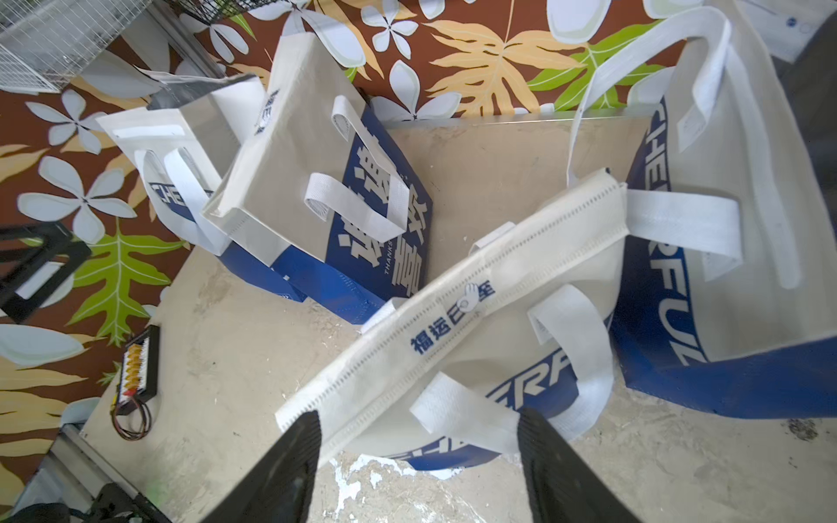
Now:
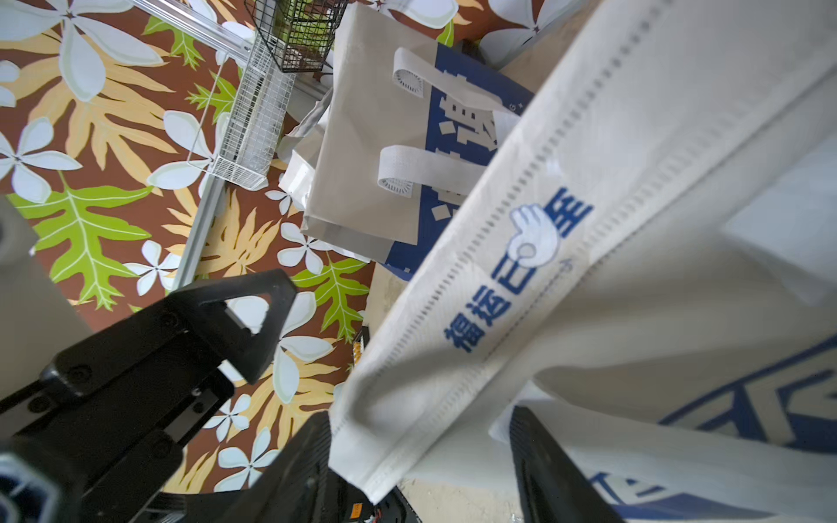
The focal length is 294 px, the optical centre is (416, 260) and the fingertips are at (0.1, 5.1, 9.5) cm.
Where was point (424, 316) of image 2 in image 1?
[404, 329]
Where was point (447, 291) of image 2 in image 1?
[422, 317]
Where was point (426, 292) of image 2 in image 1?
[411, 315]
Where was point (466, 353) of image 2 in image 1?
[419, 354]
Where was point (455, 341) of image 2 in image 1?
[415, 347]
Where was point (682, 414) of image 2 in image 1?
[492, 394]
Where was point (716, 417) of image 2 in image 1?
[502, 395]
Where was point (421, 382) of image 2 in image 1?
[386, 371]
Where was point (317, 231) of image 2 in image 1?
[218, 219]
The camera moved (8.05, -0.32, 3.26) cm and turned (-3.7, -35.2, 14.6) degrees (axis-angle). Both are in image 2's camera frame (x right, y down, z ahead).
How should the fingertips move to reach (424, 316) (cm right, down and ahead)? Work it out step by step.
Same point in image 1: (404, 329)
Lens distortion: small
Without the rotation = (404, 329) rotated by (3.7, 35.2, -14.6) degrees = (623, 295)
Disparity in x = 623 - 424 = 199 px
Pixels from centre = 623 - 416 = 207 px
Depth = (focal length * move right - pixels from centre * move ahead) / disparity = (294 * 8.05 - 207 * 3.26) / 199 = (2366.7 - 674.82) / 199 = 1691.88 / 199 = 8.5 cm
Right of the camera = (x - centre x) * depth / focal length = (424 - 416) * 8.5 / 294 = 0.2 cm
Down from the camera = (y - centre y) * depth / focal length = (316 - 260) * 8.5 / 294 = 1.6 cm
Offset = (right, down, depth) - fingertips = (0.2, 1.6, 8.5) - (0.1, 5.1, 9.5) = (0.1, -3.5, -1.0) cm
Between the fingers? no
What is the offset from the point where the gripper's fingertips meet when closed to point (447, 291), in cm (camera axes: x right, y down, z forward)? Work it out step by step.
Same point in image 1: (422, 317)
Lens distortion: small
Without the rotation = (422, 317) rotated by (3.7, 35.2, -14.6) degrees = (646, 278)
Disparity in x = 646 - 447 = 199 px
Pixels from centre = 646 - 416 = 230 px
Depth = (focal length * move right - pixels from centre * move ahead) / disparity = (294 * 8.05 - 230 * 3.26) / 199 = (2366.7 - 749.8) / 199 = 1616.9 / 199 = 8.1 cm
Right of the camera = (x - centre x) * depth / focal length = (447 - 416) * 8.1 / 294 = 0.9 cm
Down from the camera = (y - centre y) * depth / focal length = (291 - 260) * 8.1 / 294 = 0.9 cm
Offset = (right, down, depth) - fingertips = (0.9, 0.9, 8.1) - (0.1, 5.1, 9.5) = (0.8, -4.2, -1.4) cm
Between the fingers? no
